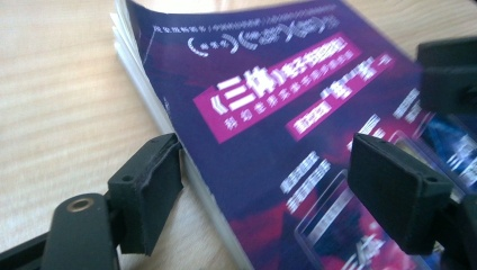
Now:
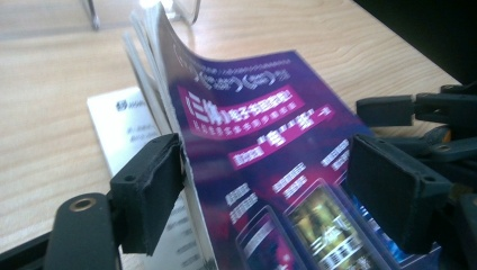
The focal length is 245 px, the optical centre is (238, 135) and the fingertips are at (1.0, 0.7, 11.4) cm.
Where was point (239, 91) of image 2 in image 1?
[289, 41]
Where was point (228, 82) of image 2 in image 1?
[276, 32]
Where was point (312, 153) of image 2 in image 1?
[382, 105]
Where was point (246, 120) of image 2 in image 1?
[304, 73]
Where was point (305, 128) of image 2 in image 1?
[368, 78]
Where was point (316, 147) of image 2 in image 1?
[385, 99]
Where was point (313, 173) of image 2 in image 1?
[389, 126]
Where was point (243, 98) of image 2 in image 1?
[295, 49]
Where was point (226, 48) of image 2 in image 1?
out of view
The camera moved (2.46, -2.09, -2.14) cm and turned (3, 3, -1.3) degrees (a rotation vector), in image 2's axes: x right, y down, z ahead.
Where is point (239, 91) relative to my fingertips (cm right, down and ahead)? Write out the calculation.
Same point in image 1: (289, 41)
Lens distortion: small
With the camera's turn undone = (289, 41) rotated by (-3, -3, 1.3) degrees = (277, 57)
Disparity in x = 277 − 239 = 38 px
Pixels from centre = 277 − 238 = 39 px
Depth = (focal length × move right − pixels from centre × move ahead) / disparity = (245 × 2.46 − 39 × (-2.14)) / 38 = (602.7 − (-83.46)) / 38 = 686.16 / 38 = 18.1 cm
Right of the camera = (x − centre x) × depth / focal length = (239 − 238) × 18.1 / 245 = 0.1 cm
Down from the camera = (y − centre y) × depth / focal length = (91 − 135) × 18.1 / 245 = -3.3 cm
From the fingertips = (right, down, depth) − fingertips = (0.1, -3.3, 18.1) − (1.0, 0.7, 11.4) = (-0.9, -4.0, 6.7) cm
Would closing now pinch that exact spot? no
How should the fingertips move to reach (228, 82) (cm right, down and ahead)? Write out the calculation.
Same point in image 1: (276, 32)
Lens distortion: small
With the camera's turn undone = (276, 32) rotated by (-3, -3, 1.3) degrees = (264, 48)
Disparity in x = 264 − 228 = 36 px
Pixels from centre = 264 − 238 = 26 px
Depth = (focal length × move right − pixels from centre × move ahead) / disparity = (245 × 2.46 − 26 × (-2.14)) / 36 = (602.7 − (-55.64)) / 36 = 658.34 / 36 = 18.3 cm
Right of the camera = (x − centre x) × depth / focal length = (228 − 238) × 18.3 / 245 = -0.7 cm
Down from the camera = (y − centre y) × depth / focal length = (82 − 135) × 18.3 / 245 = -4.0 cm
From the fingertips = (right, down, depth) − fingertips = (-0.7, -4.0, 18.3) − (1.0, 0.7, 11.4) = (-1.7, -4.7, 6.9) cm
Would closing now pinch that exact spot? no
